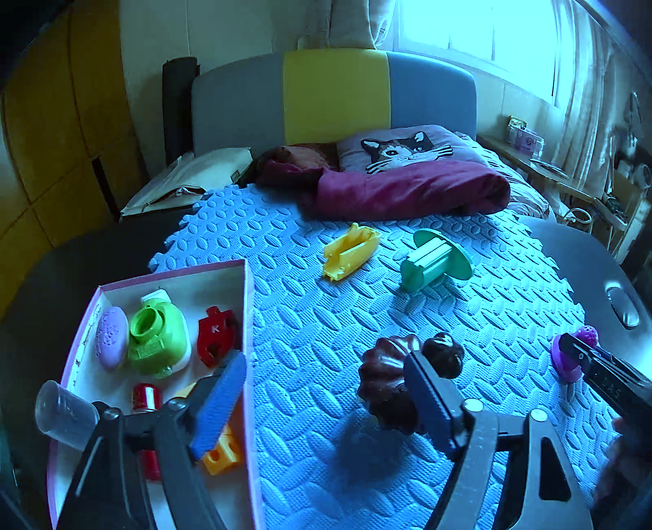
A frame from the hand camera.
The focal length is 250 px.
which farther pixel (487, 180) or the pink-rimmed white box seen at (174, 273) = pixel (487, 180)
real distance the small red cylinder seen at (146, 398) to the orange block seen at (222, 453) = 0.070 metres
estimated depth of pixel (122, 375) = 0.156 metres
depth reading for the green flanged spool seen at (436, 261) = 0.206 metres
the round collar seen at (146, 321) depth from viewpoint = 0.157 metres
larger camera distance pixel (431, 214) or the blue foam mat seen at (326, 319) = pixel (431, 214)
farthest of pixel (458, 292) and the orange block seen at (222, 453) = pixel (458, 292)
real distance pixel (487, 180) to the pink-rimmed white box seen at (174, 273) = 0.398 metres
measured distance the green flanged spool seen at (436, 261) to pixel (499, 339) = 0.094 metres
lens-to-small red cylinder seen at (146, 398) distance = 0.126 metres
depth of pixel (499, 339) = 0.181 metres
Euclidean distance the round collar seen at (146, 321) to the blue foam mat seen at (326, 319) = 0.148 metres
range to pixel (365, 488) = 0.113 metres
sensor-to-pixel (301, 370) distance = 0.172 metres
